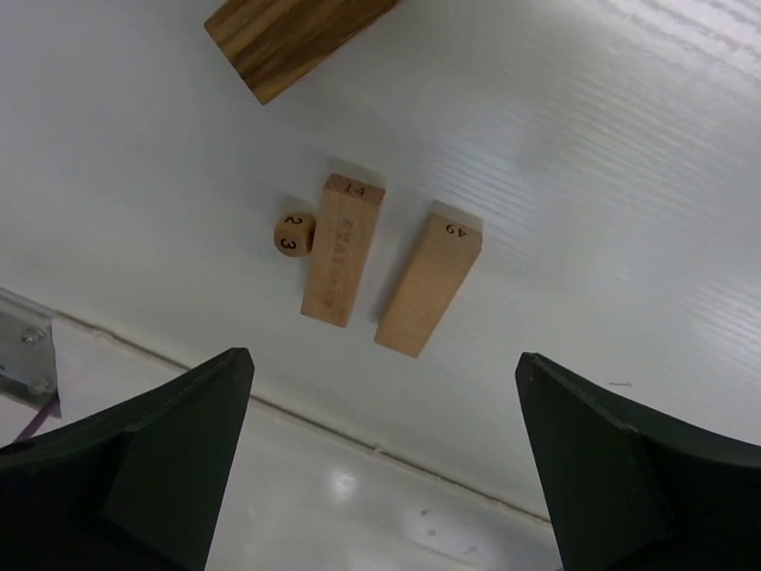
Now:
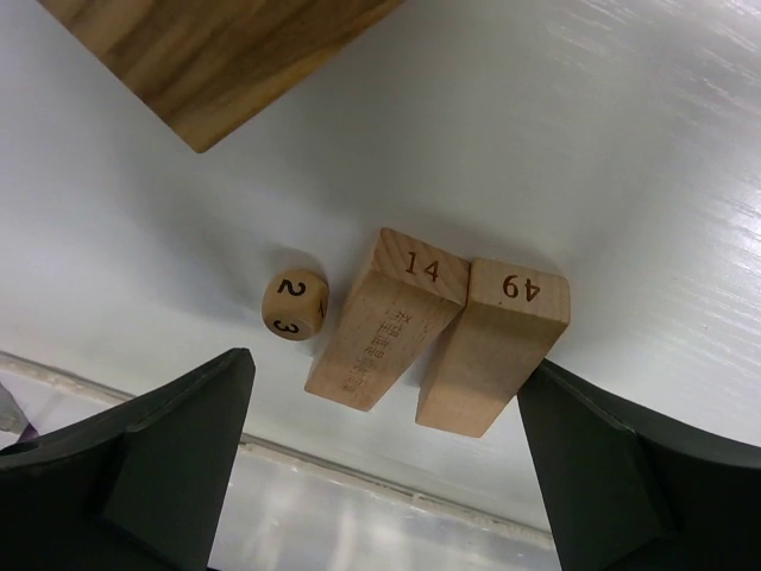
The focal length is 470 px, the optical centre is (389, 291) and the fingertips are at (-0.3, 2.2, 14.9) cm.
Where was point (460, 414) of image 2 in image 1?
[406, 331]
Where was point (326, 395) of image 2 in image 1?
[315, 315]
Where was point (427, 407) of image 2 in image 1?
[384, 325]
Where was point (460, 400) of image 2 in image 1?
[408, 317]
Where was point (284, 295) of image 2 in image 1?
[288, 223]
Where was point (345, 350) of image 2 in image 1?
[320, 263]
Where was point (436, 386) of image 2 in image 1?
[393, 305]
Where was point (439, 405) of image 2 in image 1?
[393, 323]
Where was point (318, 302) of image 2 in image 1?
[308, 230]
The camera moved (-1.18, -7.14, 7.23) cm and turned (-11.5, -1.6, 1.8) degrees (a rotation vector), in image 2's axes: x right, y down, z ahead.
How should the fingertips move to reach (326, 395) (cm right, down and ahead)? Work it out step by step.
Match in image 1: (315, 315)
Lens distortion: small
With the camera's turn undone = (315, 315) rotated by (11.5, 1.6, -1.8) degrees = (327, 222)
Parallax in y = 222 - 395 = -173 px
Pixels from centre = 222 - 291 = -69 px
Depth = (focal length * move down - pixels from centre * move ahead) / parallax = (470 * (-7.14) - (-69) * 7.23) / (-173) = (-3355.8 - (-498.87)) / (-173) = -2856.93 / (-173) = 16.5 cm
Right of the camera = (x - centre x) * depth / focal length = (326 - 389) * 16.5 / 470 = -2.2 cm
Down from the camera = (y - centre y) * depth / focal length = (395 - 291) * 16.5 / 470 = 3.7 cm
Offset = (right, down, depth) - fingertips = (-2.2, 3.7, 16.5) - (-0.3, 2.2, 14.9) = (-1.9, 1.5, 1.6) cm
Between the fingers? no
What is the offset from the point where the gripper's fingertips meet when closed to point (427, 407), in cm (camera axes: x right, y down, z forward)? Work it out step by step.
Match in image 1: (384, 325)
Lens distortion: small
With the camera's turn undone = (384, 325) rotated by (11.5, 1.6, -1.8) degrees = (397, 230)
Parallax in y = 230 - 407 = -177 px
Pixels from centre = 230 - 291 = -61 px
Depth = (focal length * move down - pixels from centre * move ahead) / parallax = (470 * (-7.14) - (-61) * 7.23) / (-177) = (-3355.8 - (-441.03)) / (-177) = -2914.77 / (-177) = 16.5 cm
Right of the camera = (x - centre x) * depth / focal length = (427 - 389) * 16.5 / 470 = 1.3 cm
Down from the camera = (y - centre y) * depth / focal length = (407 - 291) * 16.5 / 470 = 4.1 cm
Offset = (right, down, depth) - fingertips = (1.3, 4.1, 16.5) - (-0.3, 2.2, 14.9) = (1.6, 1.9, 1.6) cm
Between the fingers? no
